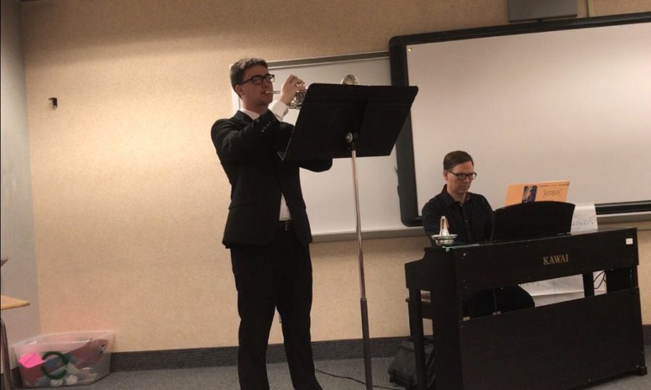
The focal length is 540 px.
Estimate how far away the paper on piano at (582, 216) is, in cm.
320.1
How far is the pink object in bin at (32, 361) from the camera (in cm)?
338.5
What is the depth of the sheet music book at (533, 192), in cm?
292.2
